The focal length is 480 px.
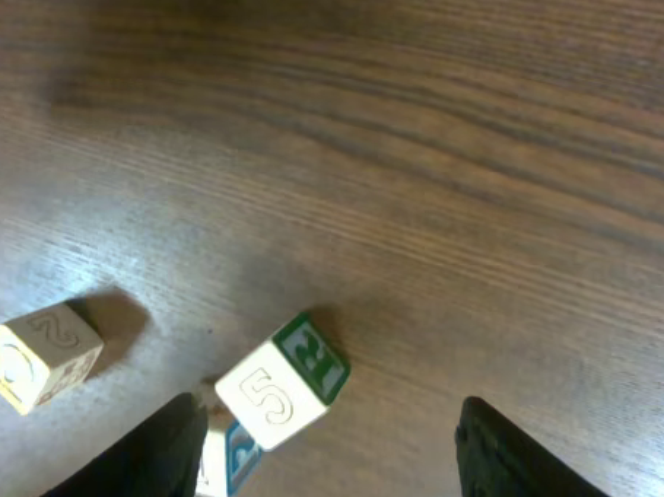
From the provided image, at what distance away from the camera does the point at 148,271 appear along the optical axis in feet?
0.650

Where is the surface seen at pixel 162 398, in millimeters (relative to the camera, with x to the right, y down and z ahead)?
(-75, 67, 209)

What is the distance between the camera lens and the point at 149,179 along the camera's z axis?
0.189 meters

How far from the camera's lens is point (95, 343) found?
0.687 feet

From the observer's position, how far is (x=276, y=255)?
0.178 meters

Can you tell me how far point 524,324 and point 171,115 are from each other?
0.149m

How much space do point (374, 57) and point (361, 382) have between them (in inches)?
4.54

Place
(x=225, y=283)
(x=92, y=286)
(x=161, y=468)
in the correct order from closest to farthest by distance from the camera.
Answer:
(x=161, y=468) < (x=225, y=283) < (x=92, y=286)

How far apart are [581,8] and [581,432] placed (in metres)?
0.132

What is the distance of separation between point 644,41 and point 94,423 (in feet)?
0.864

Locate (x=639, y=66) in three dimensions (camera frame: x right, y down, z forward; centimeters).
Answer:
(8.7, -5.2, 13.3)

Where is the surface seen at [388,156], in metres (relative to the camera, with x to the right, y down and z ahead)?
(0.019, -0.031, 0.159)

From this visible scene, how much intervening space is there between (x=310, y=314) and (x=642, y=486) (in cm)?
12.4

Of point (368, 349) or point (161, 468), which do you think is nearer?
point (161, 468)

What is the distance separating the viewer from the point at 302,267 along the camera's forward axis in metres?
0.176

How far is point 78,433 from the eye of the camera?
229 millimetres

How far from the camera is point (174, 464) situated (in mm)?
79

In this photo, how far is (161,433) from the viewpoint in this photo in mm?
75

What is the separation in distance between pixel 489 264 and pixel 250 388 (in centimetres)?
8.9

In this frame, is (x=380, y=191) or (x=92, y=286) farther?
(x=92, y=286)

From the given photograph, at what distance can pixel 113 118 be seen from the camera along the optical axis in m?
0.189

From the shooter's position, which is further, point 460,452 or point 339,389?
point 339,389

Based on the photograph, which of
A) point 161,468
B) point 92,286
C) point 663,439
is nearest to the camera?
point 161,468
